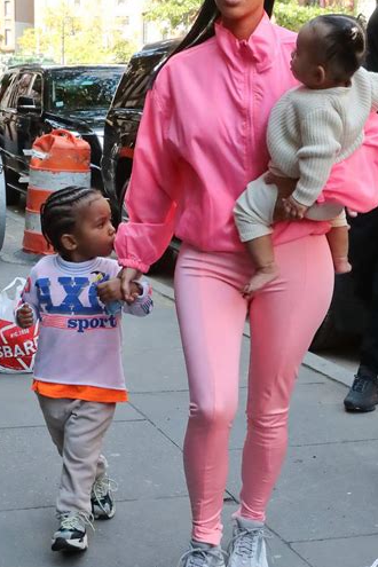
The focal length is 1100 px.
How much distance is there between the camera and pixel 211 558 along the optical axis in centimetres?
321

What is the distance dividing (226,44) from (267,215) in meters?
0.51

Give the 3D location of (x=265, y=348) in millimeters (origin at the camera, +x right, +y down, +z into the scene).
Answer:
(219, 188, 3169)

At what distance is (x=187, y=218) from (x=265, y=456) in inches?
29.8

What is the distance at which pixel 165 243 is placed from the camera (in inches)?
130

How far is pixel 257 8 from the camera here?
3.07 m

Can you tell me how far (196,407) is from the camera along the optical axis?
3.09m

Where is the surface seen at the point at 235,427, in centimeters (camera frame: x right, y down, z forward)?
(21, 64, 489)

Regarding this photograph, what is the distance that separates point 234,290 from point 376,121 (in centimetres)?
63

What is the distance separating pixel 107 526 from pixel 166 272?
6.05m

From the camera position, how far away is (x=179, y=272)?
3.15m

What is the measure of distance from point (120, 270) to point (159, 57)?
7.13 metres

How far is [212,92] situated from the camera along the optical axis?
3.04 metres

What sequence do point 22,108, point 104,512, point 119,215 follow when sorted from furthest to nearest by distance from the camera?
point 22,108
point 119,215
point 104,512

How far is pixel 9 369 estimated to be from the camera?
18.6ft

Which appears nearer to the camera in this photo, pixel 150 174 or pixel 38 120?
pixel 150 174

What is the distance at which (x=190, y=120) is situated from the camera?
302 centimetres

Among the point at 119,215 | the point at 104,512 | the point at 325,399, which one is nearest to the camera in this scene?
the point at 104,512

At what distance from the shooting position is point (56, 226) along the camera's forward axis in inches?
138

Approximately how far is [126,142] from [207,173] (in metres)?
6.92

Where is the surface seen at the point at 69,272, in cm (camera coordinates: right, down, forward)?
(-38, -4, 353)

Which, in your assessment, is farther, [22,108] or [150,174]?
[22,108]

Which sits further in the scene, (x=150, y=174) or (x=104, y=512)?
(x=104, y=512)
